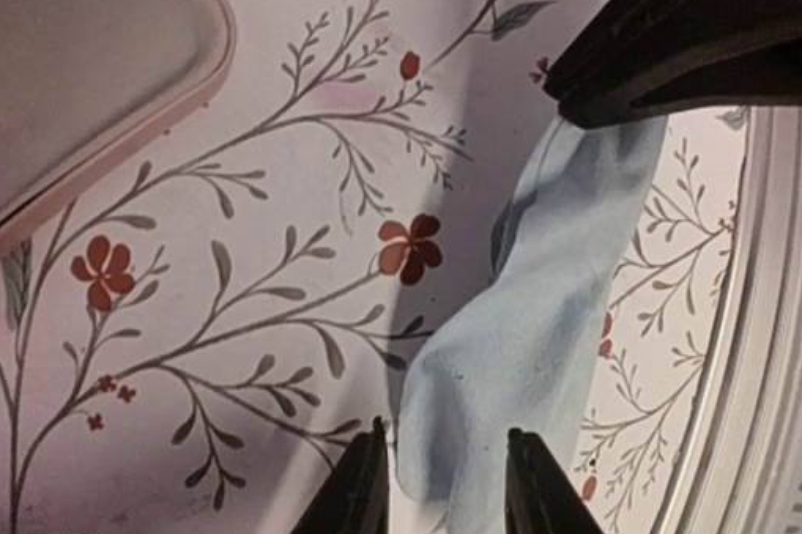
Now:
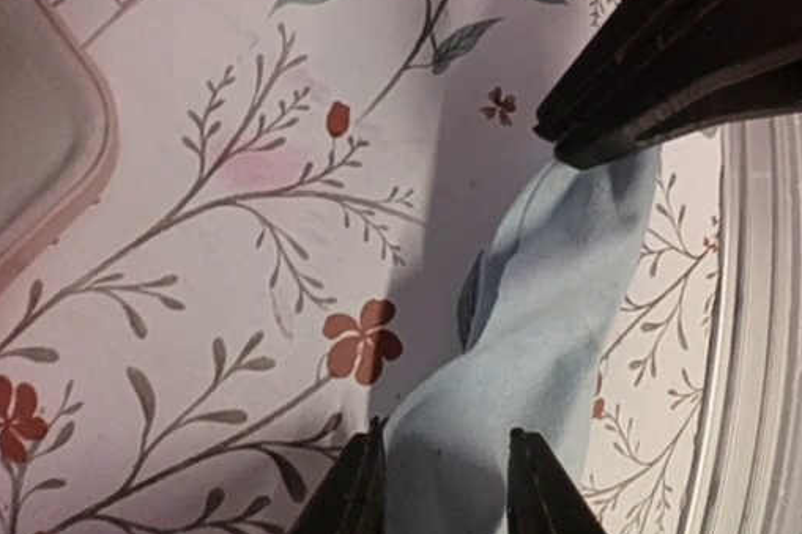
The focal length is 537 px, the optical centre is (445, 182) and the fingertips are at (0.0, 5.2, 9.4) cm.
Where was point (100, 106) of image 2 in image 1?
[224, 26]
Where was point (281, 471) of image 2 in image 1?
[326, 347]
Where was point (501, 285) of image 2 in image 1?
[520, 229]
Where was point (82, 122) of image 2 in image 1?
[206, 38]
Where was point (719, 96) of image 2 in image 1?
[709, 77]
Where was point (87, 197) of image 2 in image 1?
[200, 98]
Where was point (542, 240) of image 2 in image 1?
[556, 191]
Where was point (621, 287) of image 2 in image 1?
[625, 239]
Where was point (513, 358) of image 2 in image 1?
[528, 294]
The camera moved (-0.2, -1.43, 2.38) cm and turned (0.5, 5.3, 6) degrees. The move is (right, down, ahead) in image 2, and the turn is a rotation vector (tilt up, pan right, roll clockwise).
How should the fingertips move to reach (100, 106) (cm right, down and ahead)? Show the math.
Same point in image 1: (224, 26)
Lens distortion: too large to triangulate
Depth ≈ 7.8 cm
Right of the camera ≈ -5.9 cm
Down from the camera ≈ -1.3 cm
From the fingertips = (right, down, depth) − fingertips = (-5.9, -1.3, 7.8) − (0.0, 5.2, 9.4) = (-5.9, -6.5, -1.6) cm
Between the fingers? no
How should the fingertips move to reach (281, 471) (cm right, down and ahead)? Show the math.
Same point in image 1: (326, 347)
Lens distortion: too large to triangulate
Depth ≈ 9.2 cm
Right of the camera ≈ -3.3 cm
Down from the camera ≈ 5.7 cm
From the fingertips = (right, down, depth) − fingertips = (-3.3, 5.7, 9.2) − (0.0, 5.2, 9.4) = (-3.3, 0.5, -0.2) cm
Between the fingers? maybe
